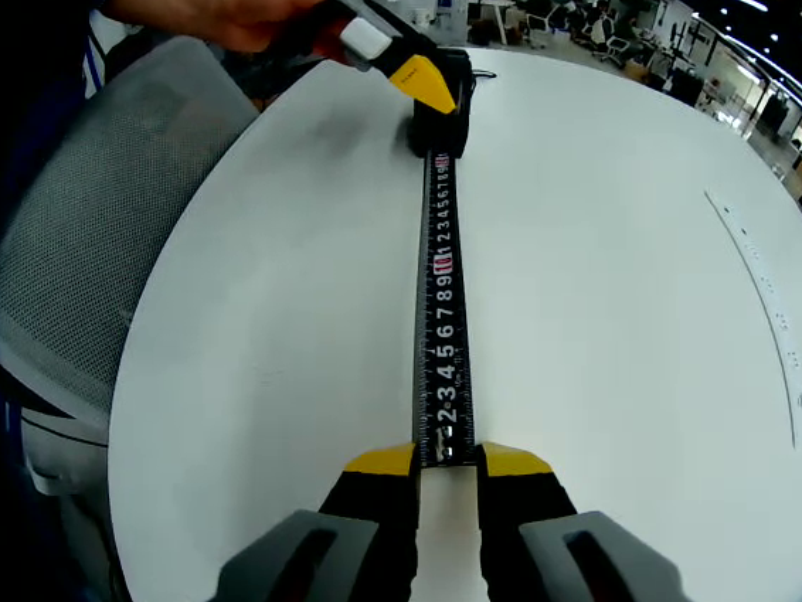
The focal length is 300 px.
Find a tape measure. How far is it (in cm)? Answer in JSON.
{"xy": [444, 408], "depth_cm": 11.9}
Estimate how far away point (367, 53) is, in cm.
14.5
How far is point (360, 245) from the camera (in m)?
0.18
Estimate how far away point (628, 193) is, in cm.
22.0
